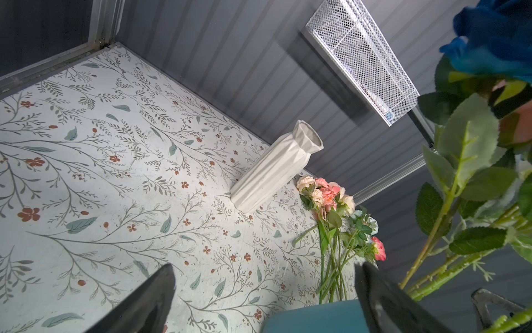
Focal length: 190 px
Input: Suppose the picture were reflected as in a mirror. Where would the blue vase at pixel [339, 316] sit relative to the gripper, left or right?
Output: left
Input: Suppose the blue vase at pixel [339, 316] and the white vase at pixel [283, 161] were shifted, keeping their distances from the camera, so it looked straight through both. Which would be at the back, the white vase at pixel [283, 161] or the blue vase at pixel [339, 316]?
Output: the white vase
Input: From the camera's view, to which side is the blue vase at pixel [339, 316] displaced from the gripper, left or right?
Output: right
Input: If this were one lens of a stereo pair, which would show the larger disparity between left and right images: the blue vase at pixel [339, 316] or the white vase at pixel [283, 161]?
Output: the blue vase
